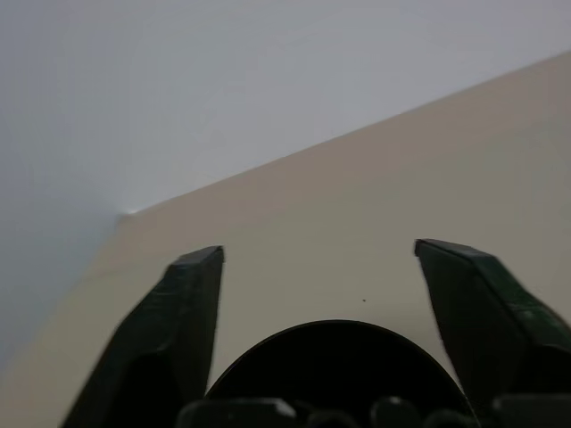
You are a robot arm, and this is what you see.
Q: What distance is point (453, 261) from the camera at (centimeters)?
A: 8.1
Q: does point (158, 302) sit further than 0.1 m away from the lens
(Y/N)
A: N.
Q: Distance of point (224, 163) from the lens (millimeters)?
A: 612
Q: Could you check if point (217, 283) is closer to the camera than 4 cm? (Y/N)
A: N.
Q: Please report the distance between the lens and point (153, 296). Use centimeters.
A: 6.8
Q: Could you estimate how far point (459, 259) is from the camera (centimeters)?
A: 7.9
